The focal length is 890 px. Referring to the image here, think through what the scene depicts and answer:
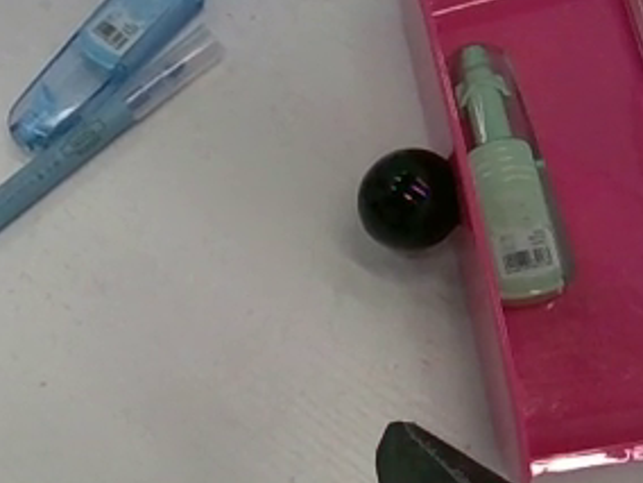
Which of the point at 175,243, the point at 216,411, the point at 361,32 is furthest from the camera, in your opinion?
the point at 361,32

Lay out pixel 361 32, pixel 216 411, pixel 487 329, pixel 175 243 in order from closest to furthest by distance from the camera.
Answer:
pixel 487 329
pixel 216 411
pixel 175 243
pixel 361 32

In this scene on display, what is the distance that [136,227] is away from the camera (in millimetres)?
298

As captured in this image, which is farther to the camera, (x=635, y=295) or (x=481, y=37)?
(x=481, y=37)

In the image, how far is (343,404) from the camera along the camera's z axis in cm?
27.7

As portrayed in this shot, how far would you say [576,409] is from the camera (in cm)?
26.8

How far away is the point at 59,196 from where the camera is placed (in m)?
0.30

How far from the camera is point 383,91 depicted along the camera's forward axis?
0.32 metres

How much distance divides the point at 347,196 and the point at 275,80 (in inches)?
1.97

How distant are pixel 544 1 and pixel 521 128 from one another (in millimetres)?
53

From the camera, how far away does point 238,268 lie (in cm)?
29.3

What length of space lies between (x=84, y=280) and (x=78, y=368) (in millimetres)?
31

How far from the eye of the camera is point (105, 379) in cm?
28.0

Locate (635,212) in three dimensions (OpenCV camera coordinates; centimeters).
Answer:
(9.3, -0.8, 28.8)

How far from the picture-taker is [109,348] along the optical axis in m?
0.28

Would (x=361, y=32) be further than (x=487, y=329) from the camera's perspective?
Yes

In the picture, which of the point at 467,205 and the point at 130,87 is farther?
the point at 130,87

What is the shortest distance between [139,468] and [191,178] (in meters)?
0.10

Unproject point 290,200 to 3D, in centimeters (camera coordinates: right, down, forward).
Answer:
(-1.1, -1.3, 30.1)

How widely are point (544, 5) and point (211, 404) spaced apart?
16.9cm

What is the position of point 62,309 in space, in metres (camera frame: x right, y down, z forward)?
(-0.087, 0.022, 0.288)

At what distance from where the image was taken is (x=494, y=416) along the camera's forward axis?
268 mm

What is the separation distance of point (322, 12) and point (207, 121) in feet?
0.19
